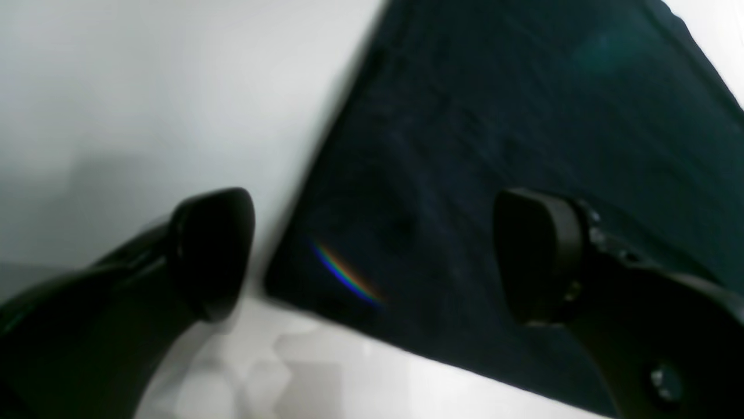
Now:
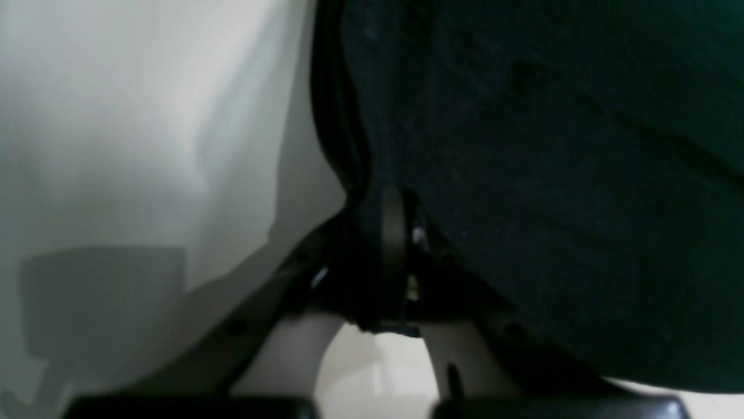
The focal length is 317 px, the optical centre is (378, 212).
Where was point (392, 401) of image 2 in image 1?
out of view
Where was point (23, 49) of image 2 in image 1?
out of view
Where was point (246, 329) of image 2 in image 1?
on the gripper
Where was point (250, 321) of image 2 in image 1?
on the gripper
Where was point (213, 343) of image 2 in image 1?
on the gripper
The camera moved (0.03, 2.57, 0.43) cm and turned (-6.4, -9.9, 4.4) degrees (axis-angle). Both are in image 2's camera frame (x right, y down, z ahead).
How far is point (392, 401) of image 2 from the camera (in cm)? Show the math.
Match in image 1: out of view, so can't triangulate
Depth ≈ 12.4 cm
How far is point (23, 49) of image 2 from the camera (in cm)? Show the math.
Match in image 1: out of view, so can't triangulate
Depth ≈ 10.7 cm
